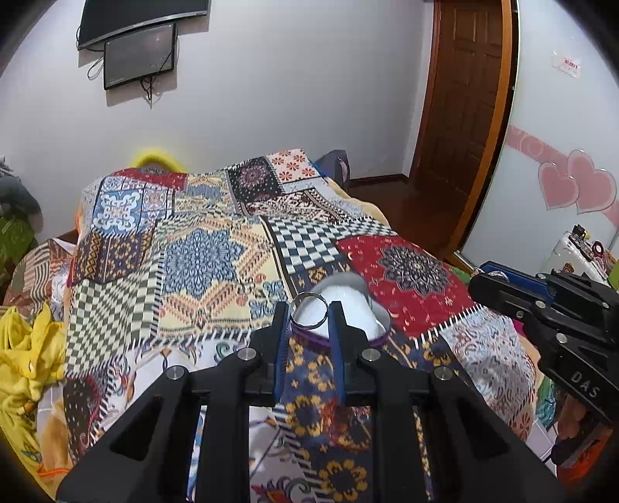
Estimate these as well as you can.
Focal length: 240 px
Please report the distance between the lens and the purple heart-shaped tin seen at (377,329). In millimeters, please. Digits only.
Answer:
224
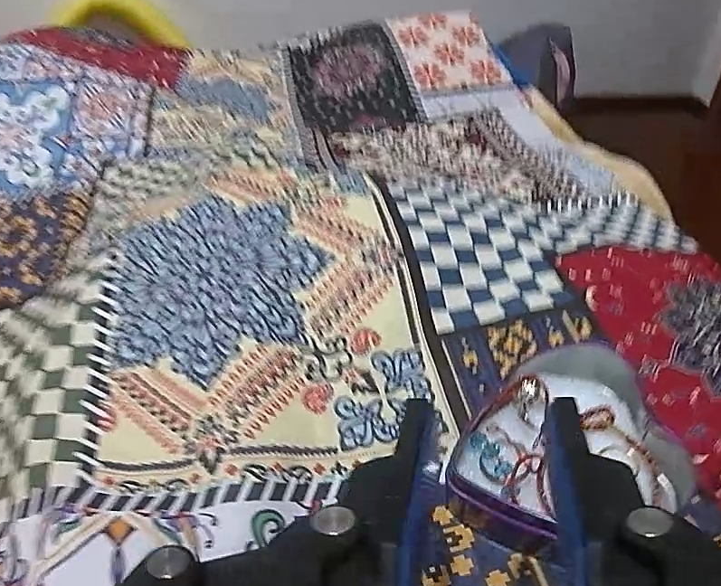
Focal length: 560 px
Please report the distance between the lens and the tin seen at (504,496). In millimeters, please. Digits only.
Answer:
195
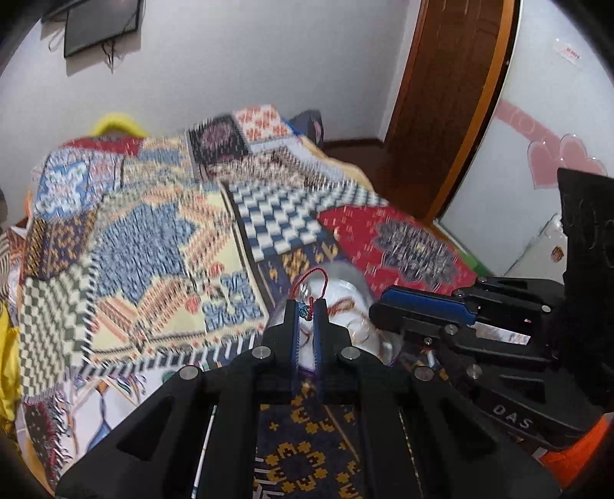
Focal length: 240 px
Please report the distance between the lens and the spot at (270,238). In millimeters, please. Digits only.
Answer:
252
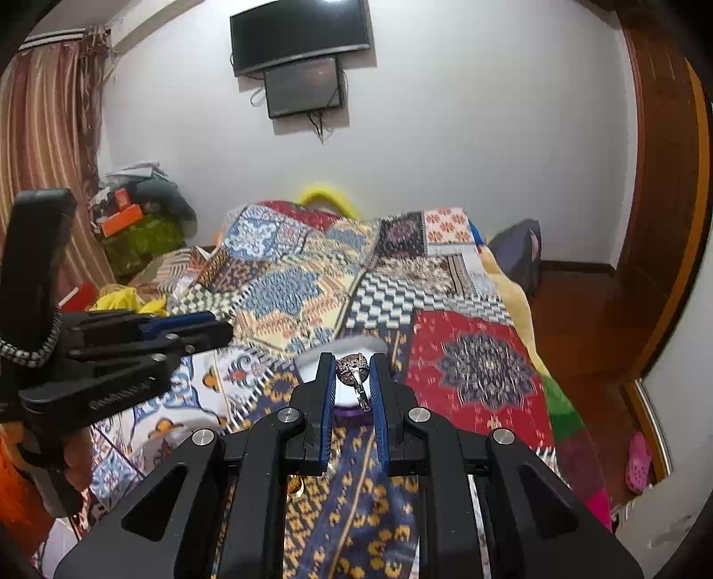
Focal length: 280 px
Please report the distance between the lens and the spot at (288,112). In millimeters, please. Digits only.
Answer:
1143
